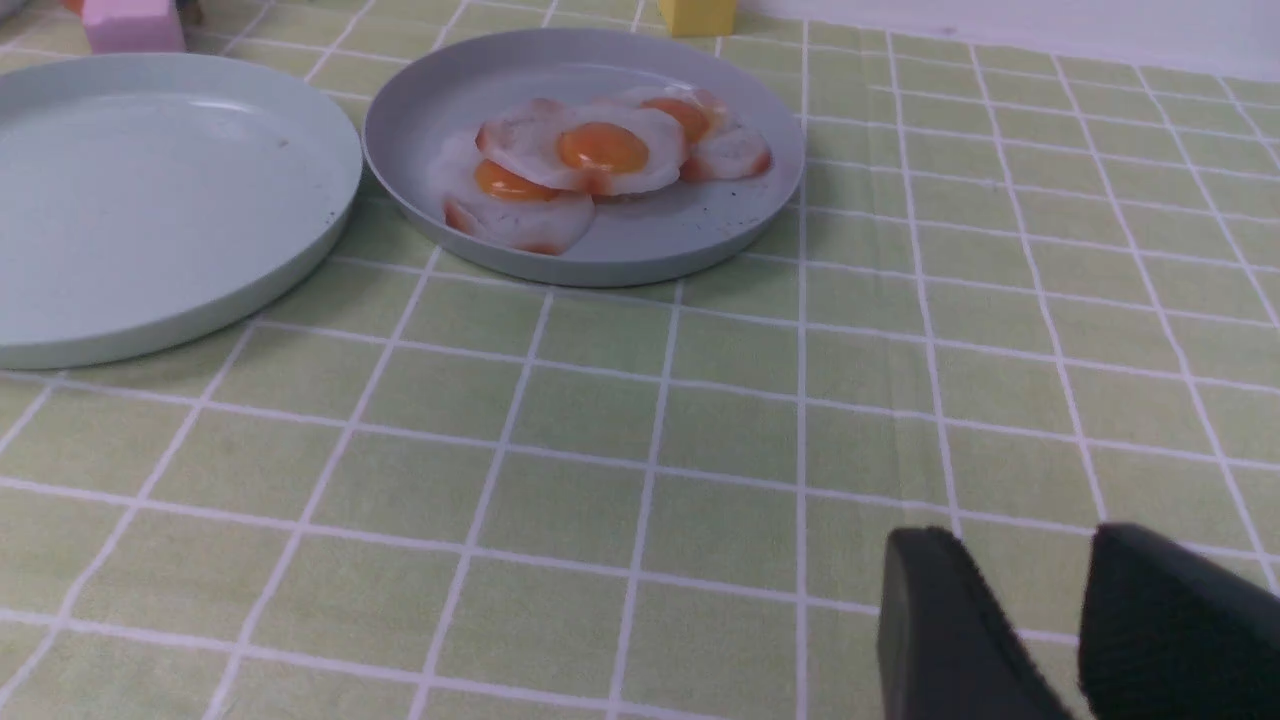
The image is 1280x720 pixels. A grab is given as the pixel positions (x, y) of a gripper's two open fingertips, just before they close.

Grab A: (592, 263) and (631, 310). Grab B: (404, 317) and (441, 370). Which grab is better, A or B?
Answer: A

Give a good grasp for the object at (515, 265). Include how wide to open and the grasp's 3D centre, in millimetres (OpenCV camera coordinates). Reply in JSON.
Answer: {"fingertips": [[608, 253], [622, 325]], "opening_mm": 41, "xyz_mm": [-16, -33, 338]}

